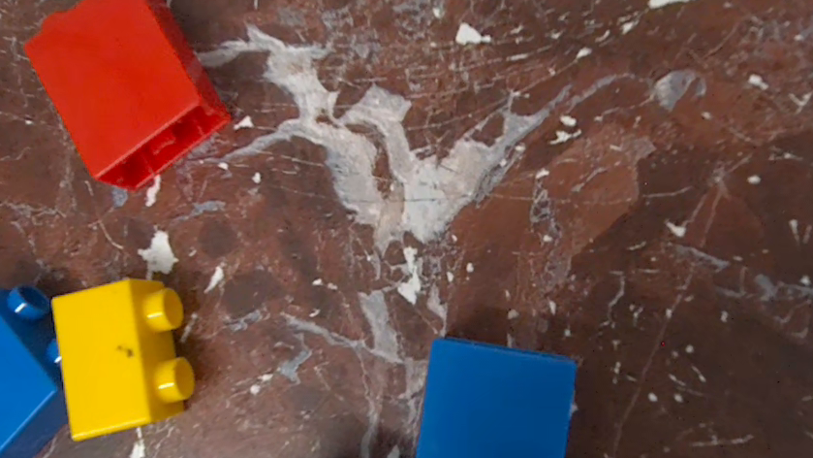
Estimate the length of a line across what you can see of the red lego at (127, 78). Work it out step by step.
Physical size ≈ 3.4 cm
Edges: (62, 116), (188, 44)
Size in the image = √((188 − 62)² + (116 − 44)²) = 145 px
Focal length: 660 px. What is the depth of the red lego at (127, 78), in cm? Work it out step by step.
Depth = focal length × physical size / size in the image = 660 × 3.4 / 145 = 15.5 cm
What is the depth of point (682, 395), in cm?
15.3
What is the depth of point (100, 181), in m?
0.17
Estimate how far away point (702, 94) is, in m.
0.16
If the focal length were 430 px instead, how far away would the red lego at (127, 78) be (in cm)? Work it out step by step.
Depth = focal length × physical size / size in the image = 430 × 3.4 / 145 = 10.1 cm
